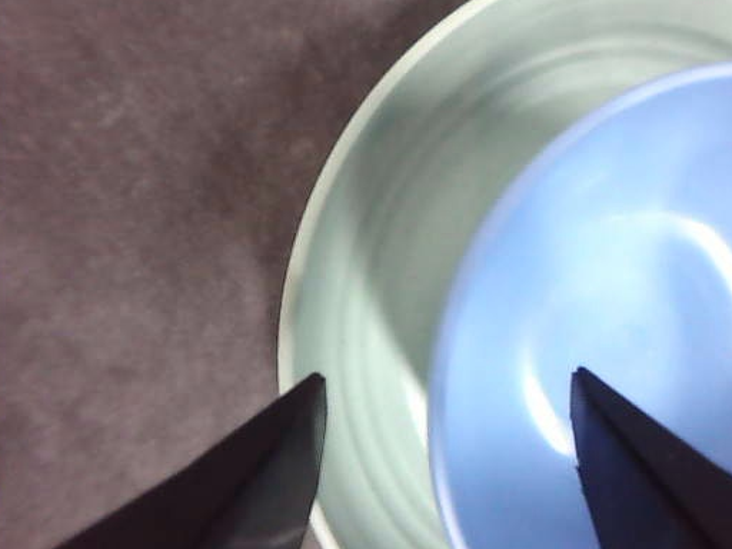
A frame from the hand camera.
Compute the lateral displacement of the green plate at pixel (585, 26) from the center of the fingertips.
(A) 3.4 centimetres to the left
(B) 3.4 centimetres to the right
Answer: B
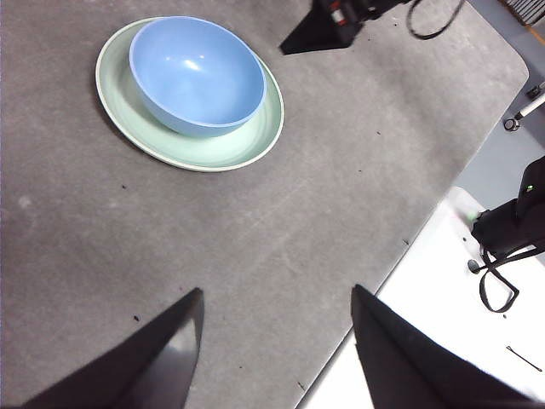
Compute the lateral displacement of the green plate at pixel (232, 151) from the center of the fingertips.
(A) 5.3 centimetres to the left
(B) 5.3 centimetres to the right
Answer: A
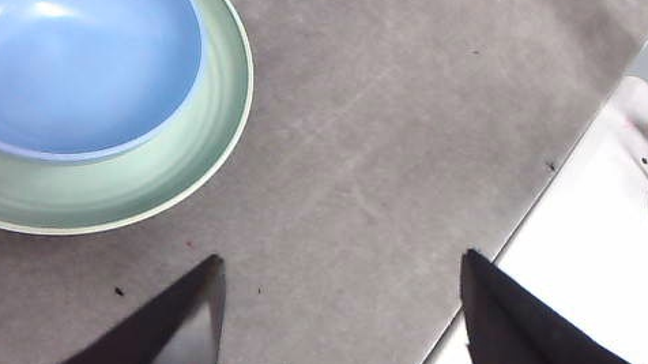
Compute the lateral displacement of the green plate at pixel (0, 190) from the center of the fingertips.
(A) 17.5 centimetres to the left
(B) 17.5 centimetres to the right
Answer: A
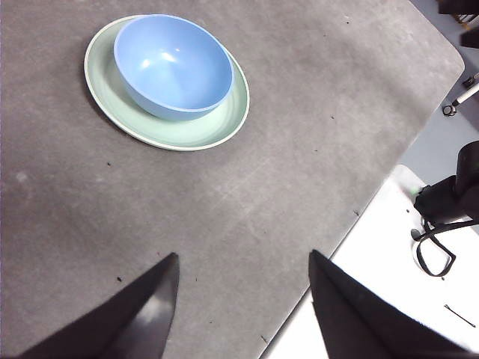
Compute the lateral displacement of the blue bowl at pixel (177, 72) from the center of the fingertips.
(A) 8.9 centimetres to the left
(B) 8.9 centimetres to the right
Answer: A
